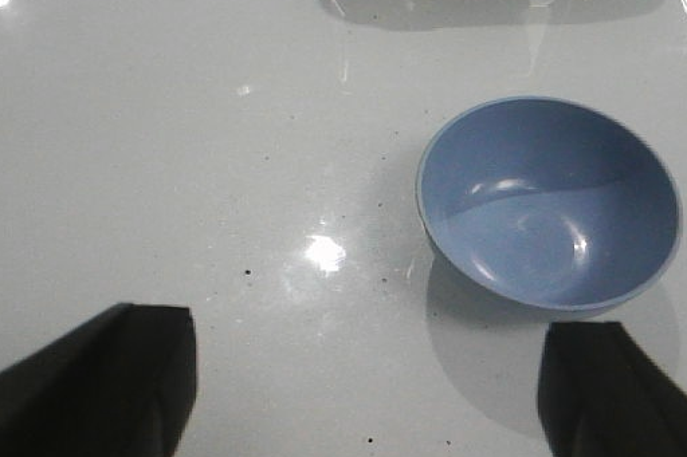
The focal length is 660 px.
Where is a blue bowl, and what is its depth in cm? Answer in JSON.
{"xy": [546, 203], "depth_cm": 39.6}
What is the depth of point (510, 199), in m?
0.40
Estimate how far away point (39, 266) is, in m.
0.38
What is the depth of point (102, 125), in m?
0.44
